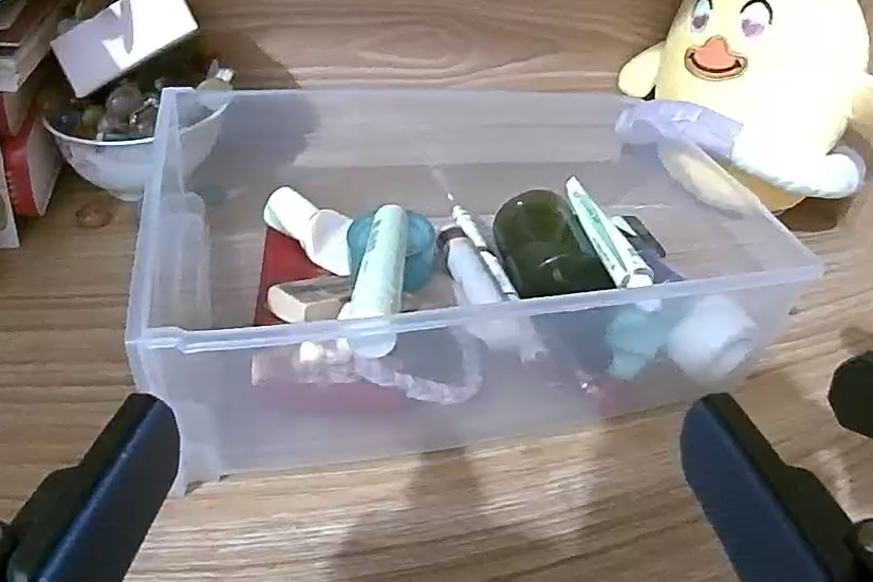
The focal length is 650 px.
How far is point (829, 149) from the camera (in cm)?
34.5
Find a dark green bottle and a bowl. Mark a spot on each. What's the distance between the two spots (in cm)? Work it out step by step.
Dark green bottle: pixel (545, 250), depth ≈ 28.4 cm
Bowl: pixel (116, 164), depth ≈ 29.6 cm
Offset in the image plane ≈ 21.1 cm
Depth offset = 29.6 - 28.4 = 1.2 cm
Total distance = √(offset in the image plane² + depth offset²) = √(21.1² + 1.2²) = 21.1 cm
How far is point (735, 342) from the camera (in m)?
0.251
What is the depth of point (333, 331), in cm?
17.5
